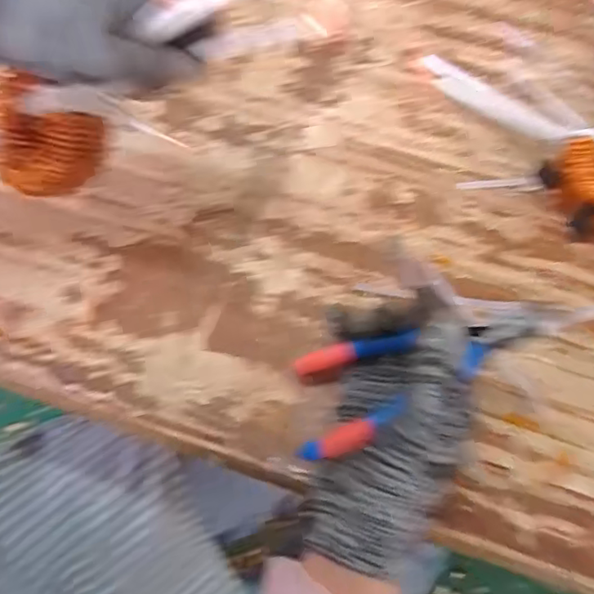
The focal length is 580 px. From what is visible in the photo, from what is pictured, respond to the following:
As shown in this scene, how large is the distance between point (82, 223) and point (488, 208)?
0.298 meters

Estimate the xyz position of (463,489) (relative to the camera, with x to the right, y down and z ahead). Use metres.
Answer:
(0.093, 0.104, 0.331)

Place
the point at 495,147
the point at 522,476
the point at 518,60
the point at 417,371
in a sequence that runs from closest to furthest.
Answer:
1. the point at 417,371
2. the point at 522,476
3. the point at 495,147
4. the point at 518,60

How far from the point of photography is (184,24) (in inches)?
11.86

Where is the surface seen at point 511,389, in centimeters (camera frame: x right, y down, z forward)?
(13.3, 5.6, 36.0)

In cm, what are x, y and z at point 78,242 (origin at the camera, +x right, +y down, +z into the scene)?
(-15.0, -4.0, 40.9)

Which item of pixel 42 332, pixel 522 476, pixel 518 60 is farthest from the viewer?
pixel 518 60

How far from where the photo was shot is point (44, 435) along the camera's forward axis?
47.3 centimetres

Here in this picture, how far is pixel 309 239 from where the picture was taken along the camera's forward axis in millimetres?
413

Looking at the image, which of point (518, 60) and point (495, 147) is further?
point (518, 60)

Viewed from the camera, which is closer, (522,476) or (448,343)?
(448,343)

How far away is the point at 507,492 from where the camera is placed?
0.331 metres

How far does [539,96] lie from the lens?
49.0 cm

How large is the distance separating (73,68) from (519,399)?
1.041ft

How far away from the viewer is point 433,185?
0.437m

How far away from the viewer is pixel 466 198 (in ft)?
1.416

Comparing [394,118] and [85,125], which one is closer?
[85,125]

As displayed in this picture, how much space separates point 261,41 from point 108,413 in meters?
0.356

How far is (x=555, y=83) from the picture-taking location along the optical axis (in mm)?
498

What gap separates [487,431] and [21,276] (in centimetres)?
31.1

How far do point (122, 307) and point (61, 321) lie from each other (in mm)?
37

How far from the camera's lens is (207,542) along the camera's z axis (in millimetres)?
481

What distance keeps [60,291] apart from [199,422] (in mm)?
129
